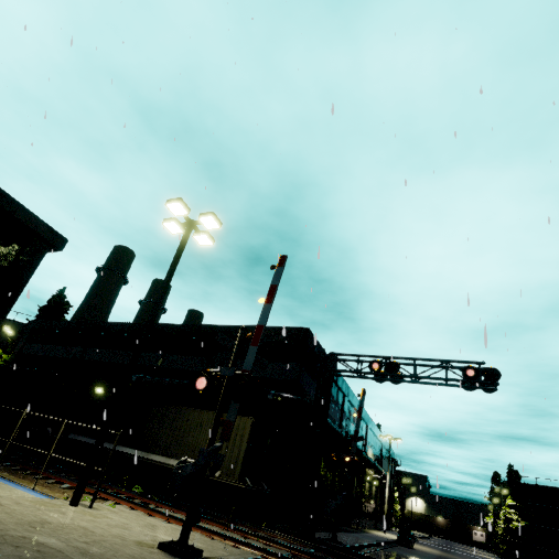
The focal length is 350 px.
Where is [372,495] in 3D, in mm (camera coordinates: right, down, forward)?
(10875, 25903, 40228)

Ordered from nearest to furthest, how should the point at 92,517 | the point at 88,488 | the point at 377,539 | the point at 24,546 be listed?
the point at 24,546 < the point at 92,517 < the point at 88,488 < the point at 377,539

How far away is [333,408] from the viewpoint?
27.5 meters

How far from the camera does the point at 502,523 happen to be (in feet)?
231

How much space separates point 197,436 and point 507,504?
66664 mm

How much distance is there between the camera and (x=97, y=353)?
2875 cm

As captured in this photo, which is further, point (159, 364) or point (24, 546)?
point (159, 364)

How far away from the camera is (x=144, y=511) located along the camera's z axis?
408 inches

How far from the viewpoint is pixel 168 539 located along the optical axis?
25.3 ft

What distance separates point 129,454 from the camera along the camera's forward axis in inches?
645

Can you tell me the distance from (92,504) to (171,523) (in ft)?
7.78

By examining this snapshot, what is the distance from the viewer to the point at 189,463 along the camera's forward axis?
7455 mm

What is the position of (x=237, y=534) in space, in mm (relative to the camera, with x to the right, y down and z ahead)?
(-1390, 8417, 10869)

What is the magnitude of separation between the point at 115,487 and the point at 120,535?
7.98 meters

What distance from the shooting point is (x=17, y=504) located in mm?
7313

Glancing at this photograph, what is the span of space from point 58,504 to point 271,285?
7959mm

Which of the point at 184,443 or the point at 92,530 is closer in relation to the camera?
the point at 92,530

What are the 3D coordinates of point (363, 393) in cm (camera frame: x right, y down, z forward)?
(462, 649, 1936)

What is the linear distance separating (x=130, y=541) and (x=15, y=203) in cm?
1619

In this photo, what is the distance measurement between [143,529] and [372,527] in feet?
138

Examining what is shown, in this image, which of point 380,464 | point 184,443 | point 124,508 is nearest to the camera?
point 124,508

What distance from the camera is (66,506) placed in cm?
843

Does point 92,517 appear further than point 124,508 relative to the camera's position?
No
